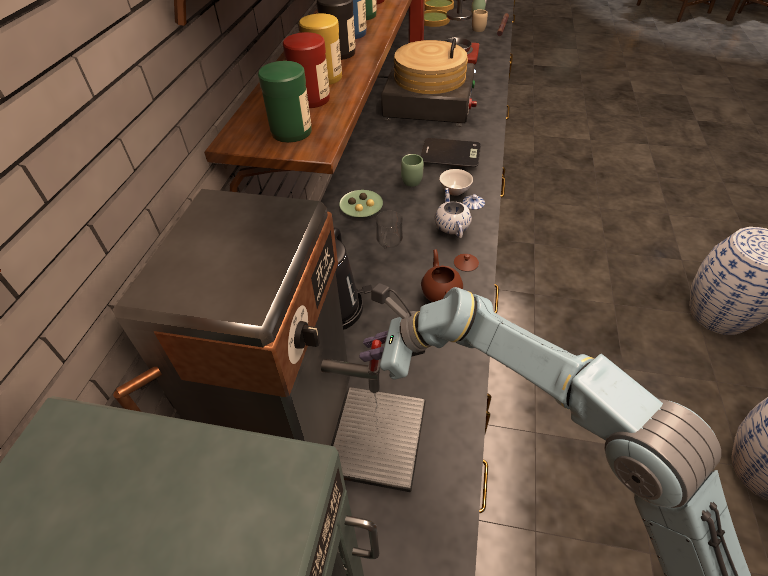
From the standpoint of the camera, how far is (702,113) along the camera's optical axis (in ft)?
12.406

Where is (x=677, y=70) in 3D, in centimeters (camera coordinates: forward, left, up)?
(427.0, -248.2, 183.9)

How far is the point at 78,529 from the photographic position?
0.511 metres

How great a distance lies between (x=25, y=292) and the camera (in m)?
0.625

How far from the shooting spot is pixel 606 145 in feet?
11.546

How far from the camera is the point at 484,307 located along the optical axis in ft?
2.564

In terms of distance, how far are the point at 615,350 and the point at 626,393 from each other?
1919 millimetres

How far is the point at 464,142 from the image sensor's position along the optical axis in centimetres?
197.2

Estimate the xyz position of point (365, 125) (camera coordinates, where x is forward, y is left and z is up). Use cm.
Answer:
(211.3, 7.7, 68.0)

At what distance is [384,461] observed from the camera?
110.3 centimetres

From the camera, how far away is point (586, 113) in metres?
3.823

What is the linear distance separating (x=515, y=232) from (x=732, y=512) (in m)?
1.652

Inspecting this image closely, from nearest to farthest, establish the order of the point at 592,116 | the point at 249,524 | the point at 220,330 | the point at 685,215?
the point at 249,524 < the point at 220,330 < the point at 685,215 < the point at 592,116

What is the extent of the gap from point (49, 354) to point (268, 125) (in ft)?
1.955

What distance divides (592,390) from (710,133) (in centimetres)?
383.3

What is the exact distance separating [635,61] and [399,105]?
3.372 m

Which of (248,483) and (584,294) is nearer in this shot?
(248,483)

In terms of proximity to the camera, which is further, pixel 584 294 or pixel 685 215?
pixel 685 215

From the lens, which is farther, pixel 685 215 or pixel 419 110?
pixel 685 215

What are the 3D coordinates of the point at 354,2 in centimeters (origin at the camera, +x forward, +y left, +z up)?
(126.1, 7.4, 71.3)

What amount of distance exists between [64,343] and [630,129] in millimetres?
3899

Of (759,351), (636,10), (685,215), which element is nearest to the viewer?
(759,351)

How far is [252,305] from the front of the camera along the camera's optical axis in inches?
27.69
